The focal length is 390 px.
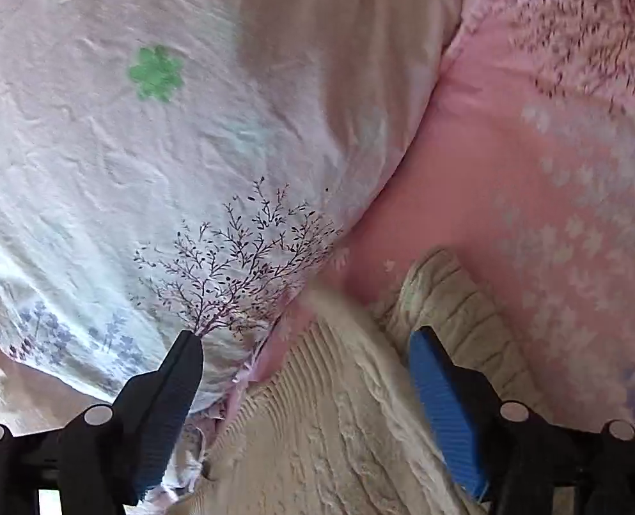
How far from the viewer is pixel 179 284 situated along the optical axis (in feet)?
0.687

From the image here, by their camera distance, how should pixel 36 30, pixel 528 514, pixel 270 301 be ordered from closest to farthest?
pixel 528 514
pixel 36 30
pixel 270 301

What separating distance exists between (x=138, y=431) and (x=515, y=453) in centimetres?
7.7

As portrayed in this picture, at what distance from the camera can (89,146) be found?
0.150m

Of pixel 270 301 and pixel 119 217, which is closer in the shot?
pixel 119 217

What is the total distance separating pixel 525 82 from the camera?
0.139 m

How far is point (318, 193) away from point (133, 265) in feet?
0.347

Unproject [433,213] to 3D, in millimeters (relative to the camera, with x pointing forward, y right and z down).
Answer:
(181, 55, -20)

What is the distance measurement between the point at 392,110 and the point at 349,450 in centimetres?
16.9

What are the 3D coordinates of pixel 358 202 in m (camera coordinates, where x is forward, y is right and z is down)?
(0.200, 0.021, -0.028)

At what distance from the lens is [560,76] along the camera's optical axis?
125 millimetres

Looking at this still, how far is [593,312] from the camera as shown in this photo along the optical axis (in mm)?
108

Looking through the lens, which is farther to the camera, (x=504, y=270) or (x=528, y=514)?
(x=504, y=270)

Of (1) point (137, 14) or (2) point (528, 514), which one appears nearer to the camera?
(2) point (528, 514)

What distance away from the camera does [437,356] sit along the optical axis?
0.331ft

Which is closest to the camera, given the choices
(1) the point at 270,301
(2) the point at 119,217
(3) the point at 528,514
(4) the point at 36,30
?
(3) the point at 528,514

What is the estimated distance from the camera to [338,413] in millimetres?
203

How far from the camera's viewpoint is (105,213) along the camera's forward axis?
0.172m

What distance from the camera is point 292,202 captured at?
18.2cm

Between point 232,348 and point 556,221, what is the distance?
0.713ft

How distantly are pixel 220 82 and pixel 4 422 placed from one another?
436 millimetres

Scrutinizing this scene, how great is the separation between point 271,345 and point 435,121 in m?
0.188

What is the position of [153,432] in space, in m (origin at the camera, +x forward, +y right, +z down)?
(0.076, -0.036, 0.040)
